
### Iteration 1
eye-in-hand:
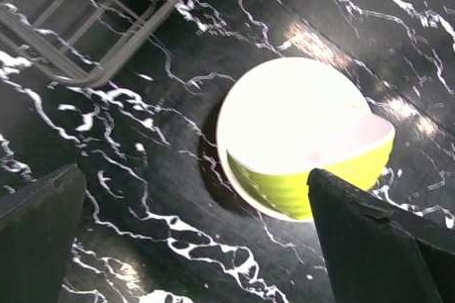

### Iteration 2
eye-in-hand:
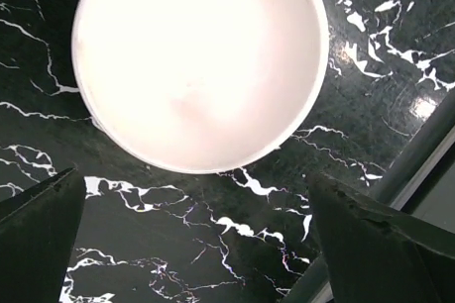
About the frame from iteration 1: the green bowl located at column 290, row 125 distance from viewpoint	28.4 cm.
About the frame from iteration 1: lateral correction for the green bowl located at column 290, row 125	Right.
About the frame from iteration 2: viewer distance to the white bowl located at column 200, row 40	21.9 cm.
